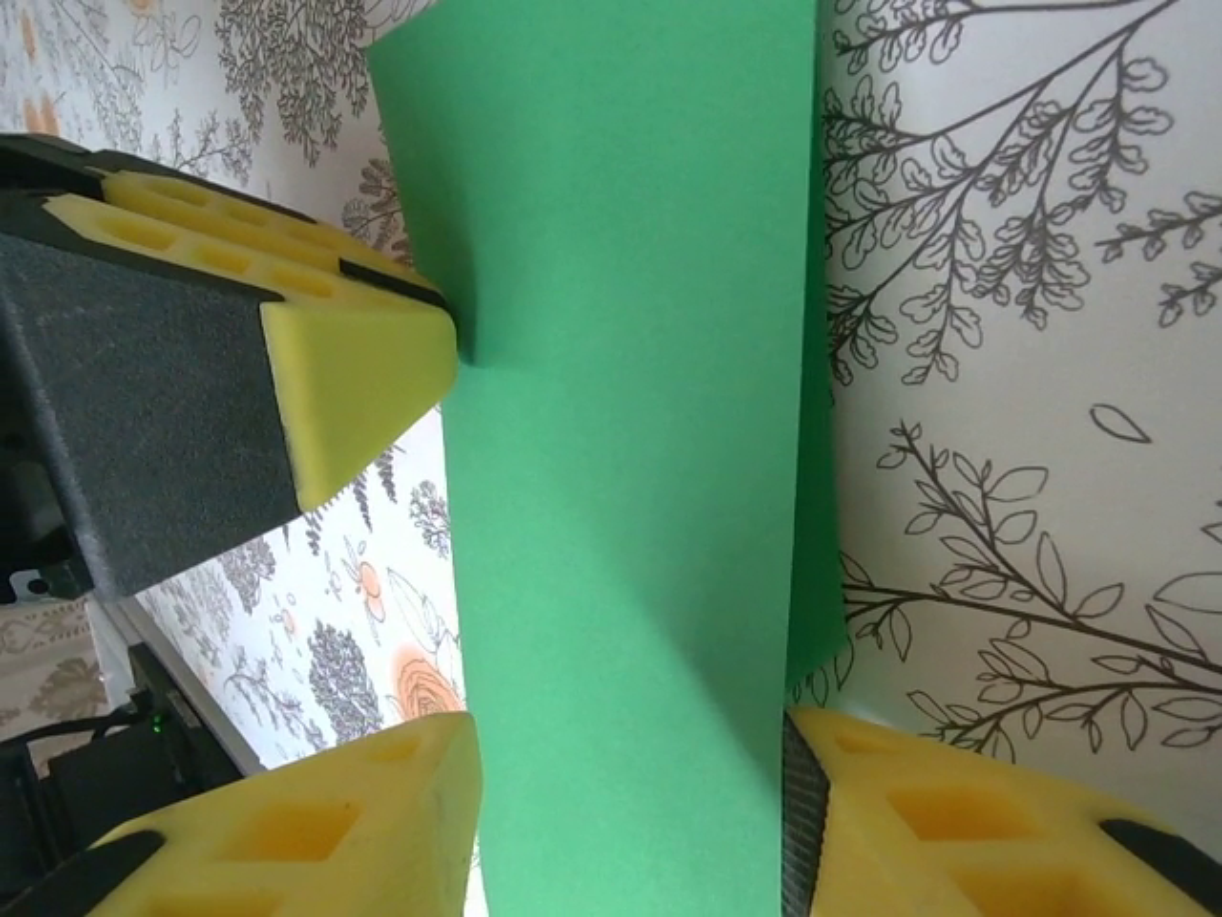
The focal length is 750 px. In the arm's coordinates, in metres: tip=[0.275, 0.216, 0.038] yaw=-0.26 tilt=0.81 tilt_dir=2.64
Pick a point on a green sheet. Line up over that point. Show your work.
Green sheet: at (600, 157)
Spot straight below the gripper: (728, 676)
Gap right in the picture: about -0.027 m
Gap up in the picture: about 0.073 m
Picture right, in the arm's axes = (cos(yaw), sin(yaw)) = (cos(-0.26), sin(-0.26)) = (0.966, -0.257)
Picture up, in the arm's axes = (-sin(yaw), cos(yaw)) = (0.257, 0.966)
Move = gap right * picture right + gap up * picture up = -0.027 * (0.966, -0.257) + 0.073 * (0.257, 0.966) = (-0.007, 0.077) m
Goal = tip + move = (0.275, 0.216) + (-0.007, 0.077) = (0.268, 0.293) m
Length of the move = sqrt((-0.007)^2 + 0.077^2) = 0.077 m
Lined up before the move (within 0.02 m)? 0.077 >= 0.02, so no
